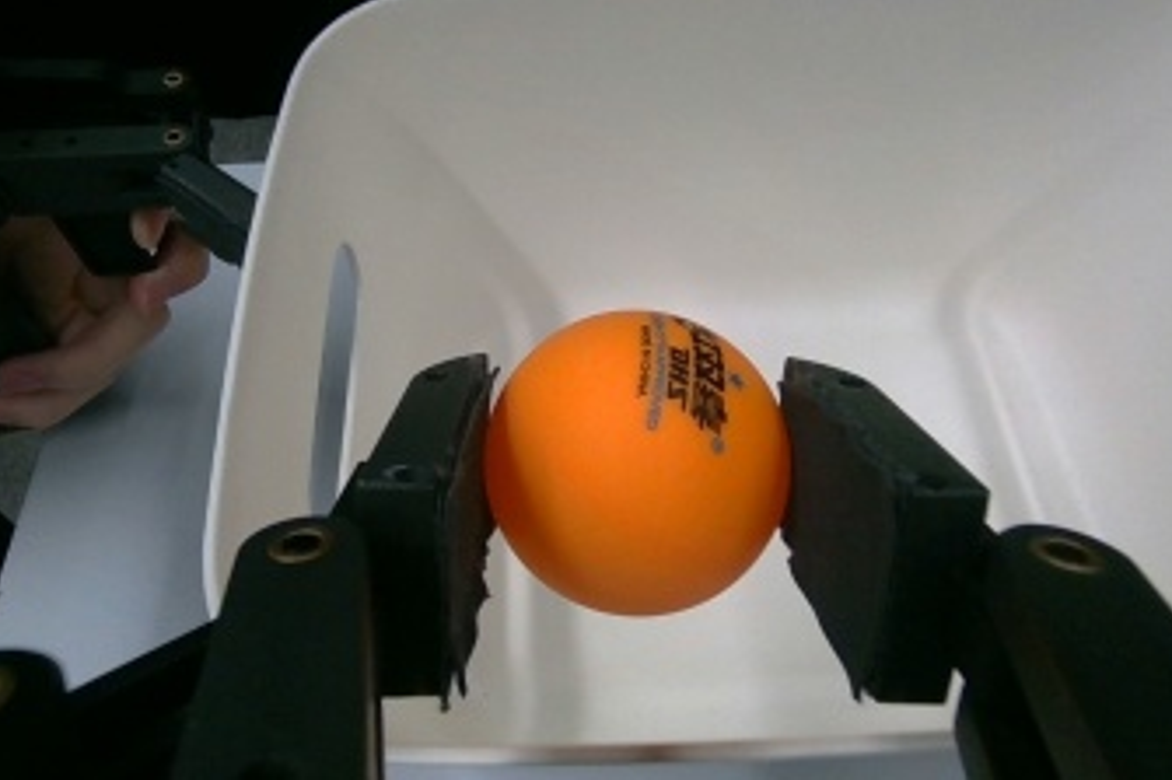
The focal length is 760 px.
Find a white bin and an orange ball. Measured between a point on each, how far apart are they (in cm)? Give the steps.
White bin: pixel (907, 162), depth ≈ 25.5 cm
Orange ball: pixel (634, 452), depth ≈ 7.1 cm
Difference across the image ≈ 13.4 cm
Depth difference = 25.5 − 7.1 = 18.4 cm
Total distance = √(difference across the image² + depth difference²) = √(13.4² + 18.4²) = 22.8 cm
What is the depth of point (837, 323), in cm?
31.0
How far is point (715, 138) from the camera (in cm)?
24.3
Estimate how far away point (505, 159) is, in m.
0.24
